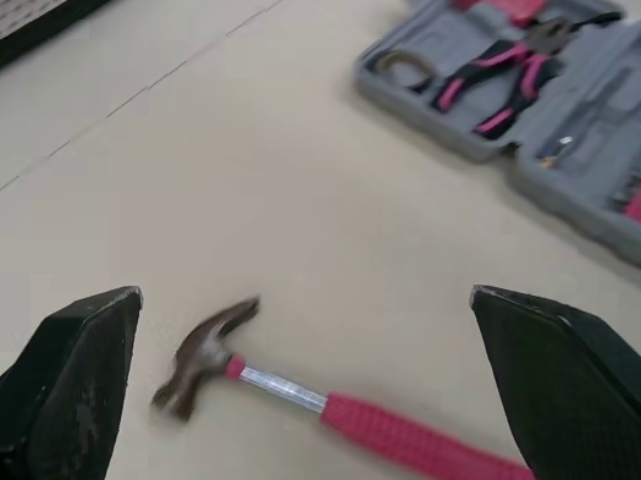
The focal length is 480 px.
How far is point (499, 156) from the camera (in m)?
0.306
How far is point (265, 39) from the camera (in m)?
0.374
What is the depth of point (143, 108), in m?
0.340
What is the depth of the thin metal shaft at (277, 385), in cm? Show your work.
True size ≈ 4.2 cm
Endpoints: (243, 371), (324, 405)
Size in the image = sqrt((324 - 243)^2 + (405 - 371)^2) = 88 px
Depth = focal length * true size / size in the image = 480 * 4.2 / 88 = 22.9 cm
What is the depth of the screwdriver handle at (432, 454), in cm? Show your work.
True size ≈ 1.9 cm
Endpoints: (424, 474), (441, 434)
Size in the image = sqrt((441 - 424)^2 + (474 - 434)^2) = 43 px
Depth = focal length * true size / size in the image = 480 * 1.9 / 43 = 21.2 cm
